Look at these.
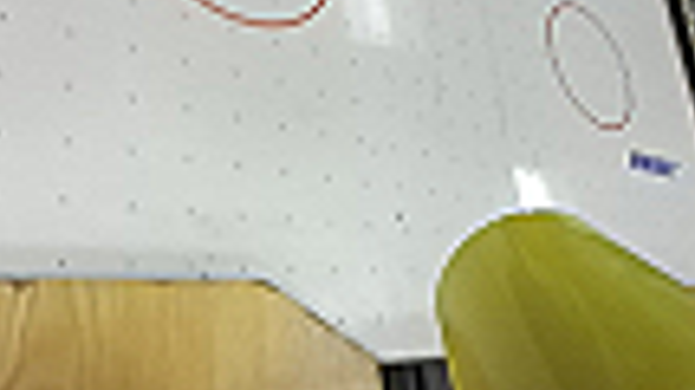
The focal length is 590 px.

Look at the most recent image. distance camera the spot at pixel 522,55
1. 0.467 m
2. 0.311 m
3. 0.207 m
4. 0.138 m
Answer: 1.
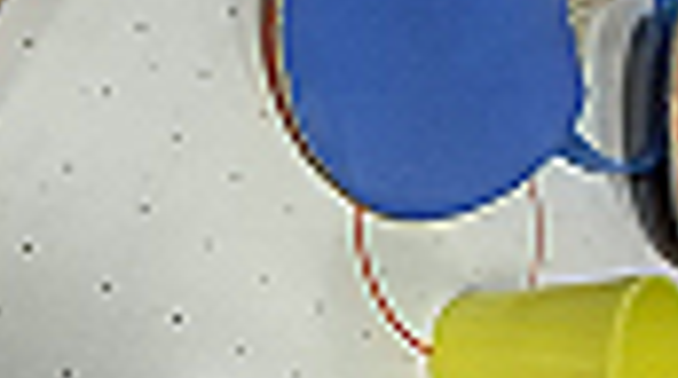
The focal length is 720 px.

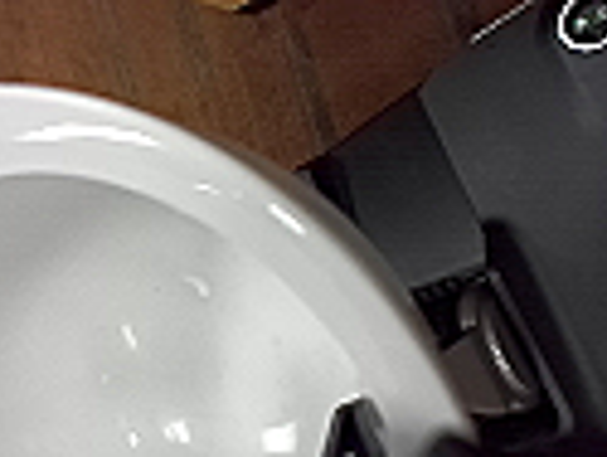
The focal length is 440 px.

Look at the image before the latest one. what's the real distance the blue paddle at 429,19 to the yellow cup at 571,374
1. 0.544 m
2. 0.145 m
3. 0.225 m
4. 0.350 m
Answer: 2.
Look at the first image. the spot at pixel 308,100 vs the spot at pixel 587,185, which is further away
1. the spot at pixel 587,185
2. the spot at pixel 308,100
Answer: 1.
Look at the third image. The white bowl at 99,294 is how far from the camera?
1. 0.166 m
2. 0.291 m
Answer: 1.
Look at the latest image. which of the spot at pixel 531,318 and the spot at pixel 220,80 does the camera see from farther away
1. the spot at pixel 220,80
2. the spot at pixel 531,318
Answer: 1.
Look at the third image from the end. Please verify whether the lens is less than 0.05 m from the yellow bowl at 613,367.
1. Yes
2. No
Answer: 2.
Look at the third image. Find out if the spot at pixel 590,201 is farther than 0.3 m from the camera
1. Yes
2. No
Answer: 1.
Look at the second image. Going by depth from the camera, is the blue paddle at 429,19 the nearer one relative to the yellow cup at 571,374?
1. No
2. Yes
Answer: 1.
